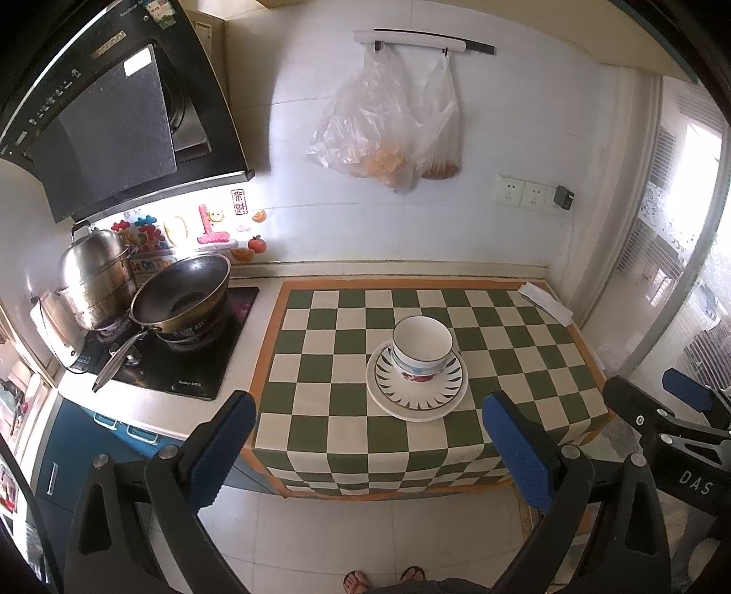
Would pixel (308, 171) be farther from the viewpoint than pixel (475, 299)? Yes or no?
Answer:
no
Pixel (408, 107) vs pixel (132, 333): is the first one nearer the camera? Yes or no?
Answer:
yes
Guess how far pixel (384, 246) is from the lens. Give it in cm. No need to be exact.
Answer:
83 cm
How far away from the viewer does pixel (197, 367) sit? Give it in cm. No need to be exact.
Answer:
60 cm
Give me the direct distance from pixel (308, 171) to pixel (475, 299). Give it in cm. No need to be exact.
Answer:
60 cm
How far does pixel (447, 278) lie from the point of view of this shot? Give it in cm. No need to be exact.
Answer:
88 cm
